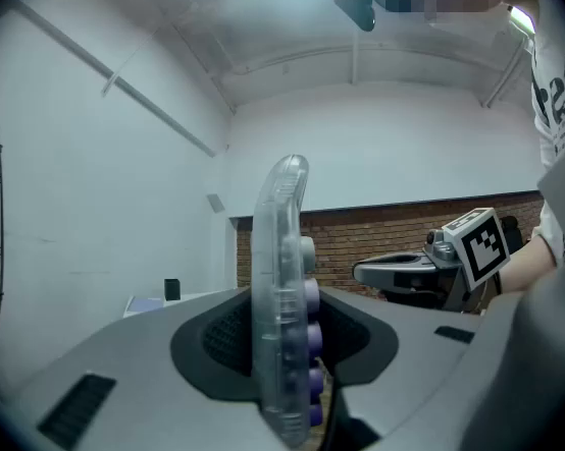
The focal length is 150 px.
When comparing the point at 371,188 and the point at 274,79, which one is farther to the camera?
the point at 274,79

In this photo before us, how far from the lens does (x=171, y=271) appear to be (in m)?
1.185

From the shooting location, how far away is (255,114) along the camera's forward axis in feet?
6.279

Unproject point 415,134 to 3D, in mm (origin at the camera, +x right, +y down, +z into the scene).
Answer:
(1610, -1064, 1318)

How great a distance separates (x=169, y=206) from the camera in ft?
3.920

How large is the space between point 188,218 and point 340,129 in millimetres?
1958

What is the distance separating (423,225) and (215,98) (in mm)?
3017

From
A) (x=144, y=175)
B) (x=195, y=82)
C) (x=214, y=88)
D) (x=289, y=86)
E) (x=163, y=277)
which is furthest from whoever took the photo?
(x=289, y=86)

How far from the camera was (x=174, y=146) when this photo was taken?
1.196 m

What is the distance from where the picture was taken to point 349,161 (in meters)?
1.511

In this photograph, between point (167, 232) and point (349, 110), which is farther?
point (349, 110)

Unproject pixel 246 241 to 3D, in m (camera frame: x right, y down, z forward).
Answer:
(-0.449, 0.206, 1.889)

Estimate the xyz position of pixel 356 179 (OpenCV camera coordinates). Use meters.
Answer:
(0.775, -0.473, 1.475)

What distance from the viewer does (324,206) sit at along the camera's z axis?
5.033 ft

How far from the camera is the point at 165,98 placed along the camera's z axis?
92.9cm

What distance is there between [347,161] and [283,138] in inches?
32.72

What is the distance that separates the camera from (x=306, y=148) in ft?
5.414

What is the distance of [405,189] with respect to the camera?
4.368 feet

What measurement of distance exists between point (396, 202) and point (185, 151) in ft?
7.305

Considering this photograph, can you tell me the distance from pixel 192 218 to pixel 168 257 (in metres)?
0.460

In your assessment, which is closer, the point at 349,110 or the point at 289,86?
the point at 349,110

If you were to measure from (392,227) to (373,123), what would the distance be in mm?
1256

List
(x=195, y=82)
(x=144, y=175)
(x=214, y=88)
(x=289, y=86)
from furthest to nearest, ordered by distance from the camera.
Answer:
(x=289, y=86)
(x=214, y=88)
(x=195, y=82)
(x=144, y=175)
